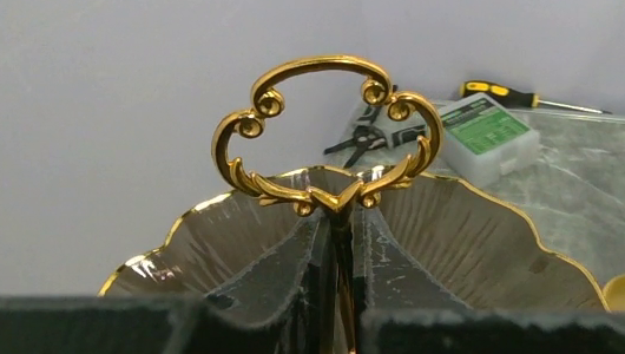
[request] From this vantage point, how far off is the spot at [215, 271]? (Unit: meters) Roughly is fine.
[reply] about 0.18 m
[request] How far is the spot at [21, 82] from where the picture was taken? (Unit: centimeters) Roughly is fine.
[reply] about 27 cm
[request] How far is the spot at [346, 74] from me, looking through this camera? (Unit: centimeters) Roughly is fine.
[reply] about 65 cm
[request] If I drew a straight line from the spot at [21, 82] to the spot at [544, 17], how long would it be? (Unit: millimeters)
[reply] about 552 mm
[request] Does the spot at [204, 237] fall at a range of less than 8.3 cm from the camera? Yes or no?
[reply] no
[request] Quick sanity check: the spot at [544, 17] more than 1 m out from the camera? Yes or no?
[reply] no
